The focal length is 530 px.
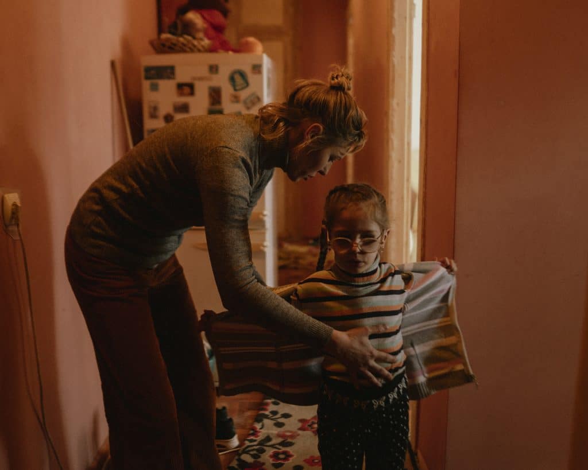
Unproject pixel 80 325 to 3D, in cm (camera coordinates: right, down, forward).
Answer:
(-72, 31, 180)

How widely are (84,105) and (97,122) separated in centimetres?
15

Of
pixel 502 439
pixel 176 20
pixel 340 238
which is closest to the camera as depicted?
pixel 340 238

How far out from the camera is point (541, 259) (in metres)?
1.42

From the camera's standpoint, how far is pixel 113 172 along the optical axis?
1280mm

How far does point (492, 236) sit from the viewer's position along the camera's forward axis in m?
1.46

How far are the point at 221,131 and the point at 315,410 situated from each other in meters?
1.63

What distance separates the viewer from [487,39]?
4.55 ft

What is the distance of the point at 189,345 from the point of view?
1.55 meters

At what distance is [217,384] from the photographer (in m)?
2.72

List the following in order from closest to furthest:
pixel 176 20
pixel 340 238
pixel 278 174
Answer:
pixel 340 238 < pixel 176 20 < pixel 278 174

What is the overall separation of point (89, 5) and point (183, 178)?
114 cm

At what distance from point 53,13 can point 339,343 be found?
128cm

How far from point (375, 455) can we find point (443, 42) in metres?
1.11

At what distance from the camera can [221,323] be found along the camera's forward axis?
141 centimetres

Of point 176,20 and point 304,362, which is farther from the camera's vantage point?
point 176,20

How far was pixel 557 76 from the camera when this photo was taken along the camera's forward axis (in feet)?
4.35

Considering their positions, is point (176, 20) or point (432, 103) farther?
point (176, 20)

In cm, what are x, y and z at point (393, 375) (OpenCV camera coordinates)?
(24, 34, 128)

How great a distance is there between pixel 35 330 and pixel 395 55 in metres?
1.87

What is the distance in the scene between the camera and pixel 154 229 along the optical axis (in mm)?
1293

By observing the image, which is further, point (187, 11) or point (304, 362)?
point (187, 11)

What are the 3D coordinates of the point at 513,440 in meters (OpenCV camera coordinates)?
(0.63, 0.59, 1.53)
